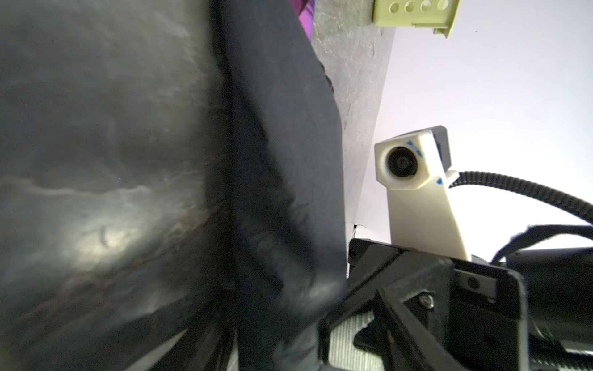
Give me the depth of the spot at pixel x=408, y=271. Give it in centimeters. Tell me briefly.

Somewhere near 11.3 cm.

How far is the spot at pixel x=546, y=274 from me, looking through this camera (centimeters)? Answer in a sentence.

It's about 11.9 cm away.

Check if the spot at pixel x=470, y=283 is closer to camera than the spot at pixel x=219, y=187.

nope

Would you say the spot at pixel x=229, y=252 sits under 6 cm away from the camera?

nope

